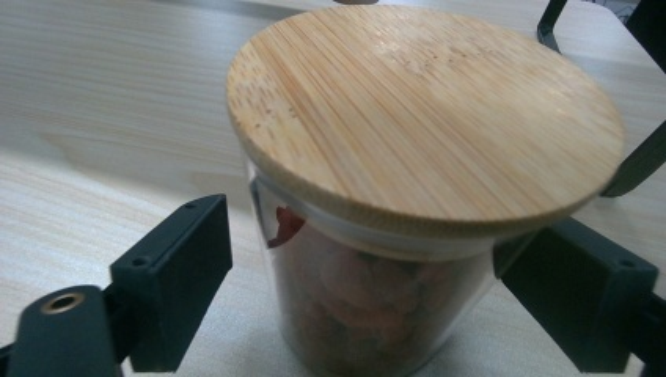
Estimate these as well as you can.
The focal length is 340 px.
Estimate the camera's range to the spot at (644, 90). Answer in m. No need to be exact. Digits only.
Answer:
0.33
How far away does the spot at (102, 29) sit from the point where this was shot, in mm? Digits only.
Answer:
357
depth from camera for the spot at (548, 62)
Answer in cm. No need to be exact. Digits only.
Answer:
10
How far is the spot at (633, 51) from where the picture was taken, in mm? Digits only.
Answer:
392
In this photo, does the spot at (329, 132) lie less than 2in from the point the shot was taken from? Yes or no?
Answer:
No
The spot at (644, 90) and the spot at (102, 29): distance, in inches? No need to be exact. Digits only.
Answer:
22
